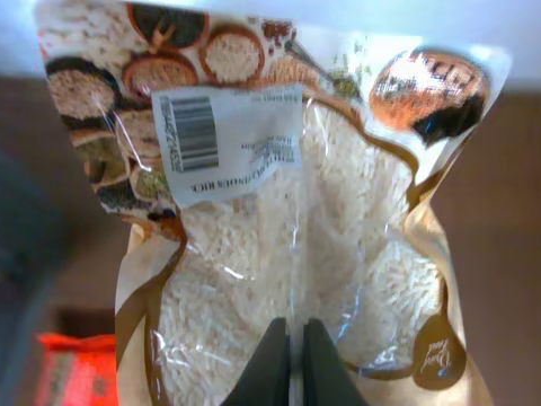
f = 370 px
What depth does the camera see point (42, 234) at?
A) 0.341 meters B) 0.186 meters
A)
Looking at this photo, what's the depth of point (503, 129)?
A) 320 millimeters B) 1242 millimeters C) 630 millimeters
A)
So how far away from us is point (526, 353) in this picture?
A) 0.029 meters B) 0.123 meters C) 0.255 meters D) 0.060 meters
C)
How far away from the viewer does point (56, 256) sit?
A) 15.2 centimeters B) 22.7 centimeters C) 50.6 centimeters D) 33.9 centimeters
D)
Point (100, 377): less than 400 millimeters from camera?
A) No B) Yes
B)
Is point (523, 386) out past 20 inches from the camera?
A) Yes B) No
B)
